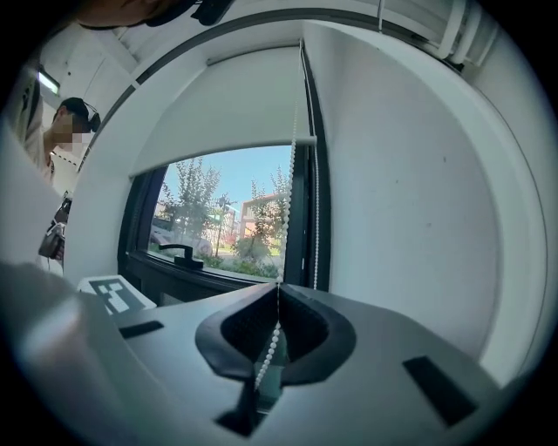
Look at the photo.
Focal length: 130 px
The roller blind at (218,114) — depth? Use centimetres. 31.9cm.
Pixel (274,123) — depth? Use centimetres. 28.1cm.
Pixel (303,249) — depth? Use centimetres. 27.0cm.
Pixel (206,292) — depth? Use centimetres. 28.4cm.
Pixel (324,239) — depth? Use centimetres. 23.1cm.
